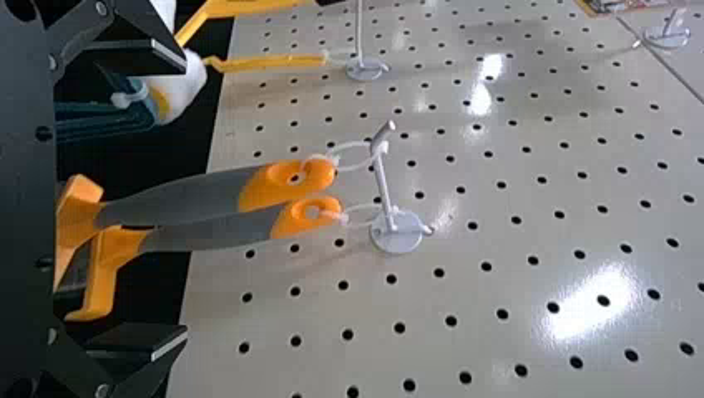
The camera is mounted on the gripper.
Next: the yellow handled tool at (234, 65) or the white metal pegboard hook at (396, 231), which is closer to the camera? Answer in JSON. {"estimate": "white metal pegboard hook"}
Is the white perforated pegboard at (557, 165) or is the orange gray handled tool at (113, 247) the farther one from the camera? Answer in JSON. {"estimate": "white perforated pegboard"}
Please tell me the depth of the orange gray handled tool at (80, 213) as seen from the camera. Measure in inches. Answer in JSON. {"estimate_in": 6.9}
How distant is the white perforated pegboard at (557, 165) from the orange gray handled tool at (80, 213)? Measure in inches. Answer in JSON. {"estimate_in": 11.5}
